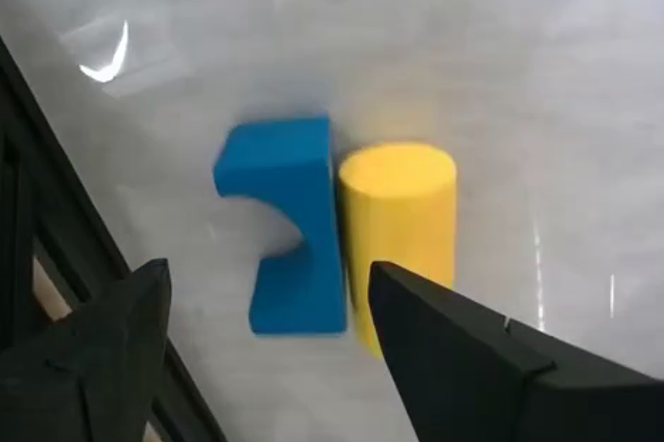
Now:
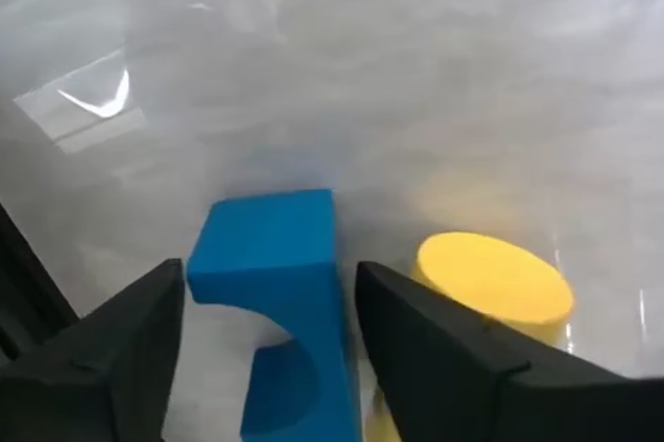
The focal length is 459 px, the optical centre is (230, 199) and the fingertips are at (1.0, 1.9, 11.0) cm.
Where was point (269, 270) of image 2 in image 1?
[278, 167]
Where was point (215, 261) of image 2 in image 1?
[237, 162]
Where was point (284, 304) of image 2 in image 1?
[290, 194]
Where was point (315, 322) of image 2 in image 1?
[310, 213]
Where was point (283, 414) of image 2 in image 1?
[282, 308]
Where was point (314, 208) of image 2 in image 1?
[313, 129]
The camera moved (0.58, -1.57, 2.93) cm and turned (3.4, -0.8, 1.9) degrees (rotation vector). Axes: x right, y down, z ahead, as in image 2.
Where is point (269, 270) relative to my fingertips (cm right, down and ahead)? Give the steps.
Same point in image 1: (278, 167)
Lens distortion: small
Corrected for the turn = (278, 167) rotated by (-3.4, 0.8, -1.9) degrees = (284, 193)
Shift in y = 193 - 270 = -77 px
Pixels from centre = 193 - 199 = -6 px
Depth = (focal length * move down - pixels from centre * move ahead) / shift = (459 * (-1.57) - (-6) * 2.93) / (-77) = (-720.63 - (-17.58)) / (-77) = -703.05 / (-77) = 9.1 cm
Right of the camera = (x - centre x) * depth / focal length = (269 - 230) * 9.1 / 459 = 0.8 cm
Down from the camera = (y - centre y) * depth / focal length = (270 - 199) * 9.1 / 459 = 1.4 cm
From the fingertips = (right, down, depth) - fingertips = (0.8, 1.4, 9.1) - (1.0, 1.9, 11.0) = (-0.2, -0.5, -1.9) cm
If I closed now, would that point be between the fingertips? maybe
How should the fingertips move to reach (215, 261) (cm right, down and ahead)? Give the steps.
Same point in image 1: (237, 162)
Lens distortion: small
Corrected for the turn = (237, 162) rotated by (-3.4, 0.8, -1.9) degrees = (243, 189)
Shift in y = 189 - 261 = -72 px
Pixels from centre = 189 - 199 = -10 px
Depth = (focal length * move down - pixels from centre * move ahead) / shift = (459 * (-1.57) - (-10) * 2.93) / (-72) = (-720.63 - (-29.3)) / (-72) = -691.33 / (-72) = 9.6 cm
Right of the camera = (x - centre x) * depth / focal length = (215 - 230) * 9.6 / 459 = -0.3 cm
Down from the camera = (y - centre y) * depth / focal length = (261 - 199) * 9.6 / 459 = 1.3 cm
From the fingertips = (right, down, depth) - fingertips = (-0.3, 1.3, 9.6) - (1.0, 1.9, 11.0) = (-1.3, -0.6, -1.4) cm
If I closed now, would that point be between the fingertips? maybe
